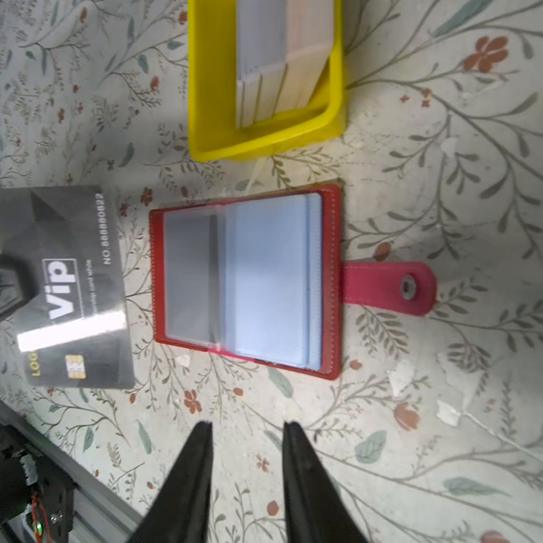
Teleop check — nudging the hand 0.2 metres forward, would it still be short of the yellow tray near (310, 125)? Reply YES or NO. NO
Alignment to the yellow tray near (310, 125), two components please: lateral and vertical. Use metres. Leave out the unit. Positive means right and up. [0.027, 0.079]
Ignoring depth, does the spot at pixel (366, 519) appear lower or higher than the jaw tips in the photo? lower
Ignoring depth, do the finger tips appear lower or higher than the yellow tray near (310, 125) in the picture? lower
